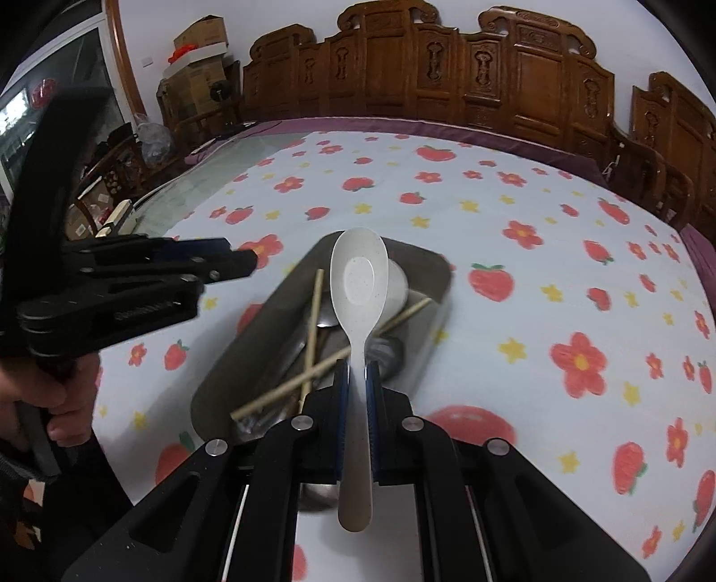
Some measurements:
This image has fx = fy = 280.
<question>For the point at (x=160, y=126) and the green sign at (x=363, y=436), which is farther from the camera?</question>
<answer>not in view</answer>
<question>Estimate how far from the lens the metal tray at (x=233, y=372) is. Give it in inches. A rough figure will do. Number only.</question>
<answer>7</answer>
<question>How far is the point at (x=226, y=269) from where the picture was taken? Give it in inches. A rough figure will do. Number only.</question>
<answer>6</answer>
